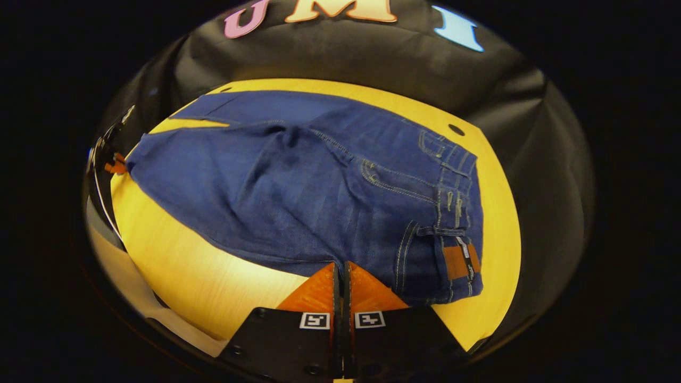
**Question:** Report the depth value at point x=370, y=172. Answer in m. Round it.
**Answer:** 0.21m

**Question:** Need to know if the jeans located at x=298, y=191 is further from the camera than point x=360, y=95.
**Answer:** no

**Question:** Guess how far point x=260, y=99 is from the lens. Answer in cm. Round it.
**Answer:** 32cm

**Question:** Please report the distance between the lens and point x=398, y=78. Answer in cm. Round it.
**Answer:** 38cm

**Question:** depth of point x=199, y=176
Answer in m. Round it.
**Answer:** 0.19m

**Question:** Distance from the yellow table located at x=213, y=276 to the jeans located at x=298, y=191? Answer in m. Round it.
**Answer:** 0.16m

